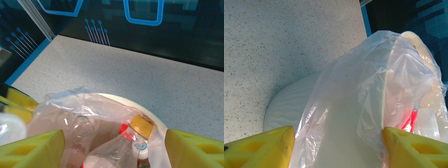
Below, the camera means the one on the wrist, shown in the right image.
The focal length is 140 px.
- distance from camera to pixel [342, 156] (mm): 97
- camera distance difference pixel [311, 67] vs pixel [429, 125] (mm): 191
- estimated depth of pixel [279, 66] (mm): 350
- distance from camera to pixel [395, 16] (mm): 630
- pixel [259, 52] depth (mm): 321
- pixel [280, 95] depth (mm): 300
